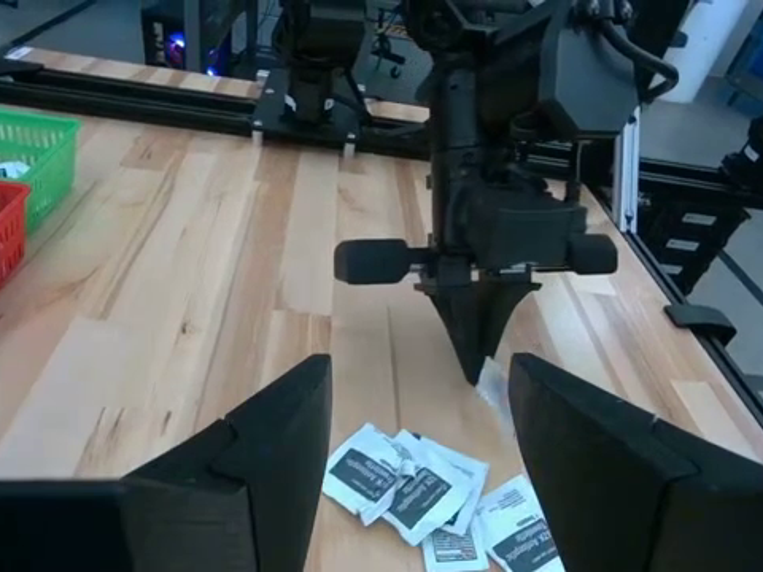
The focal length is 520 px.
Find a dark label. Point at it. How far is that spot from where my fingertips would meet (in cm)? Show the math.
Where the fingertips would meet: at (424, 381), depth ≈ 11.0 cm
Dark label: at (367, 477), depth ≈ 29.0 cm
Ahead = object depth - fingertip depth = 29.0 - 11.0 = 18.0 cm
Right of the fingertips ≈ -1.5 cm
Down from the fingertips ≈ 8.6 cm
Distance = √(ahead² + right² + down²) = √(18.0² + (-1.5)² + 8.6²) = 20.0 cm
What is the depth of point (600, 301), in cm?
46.5
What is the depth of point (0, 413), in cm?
28.5
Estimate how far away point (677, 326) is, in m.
0.45
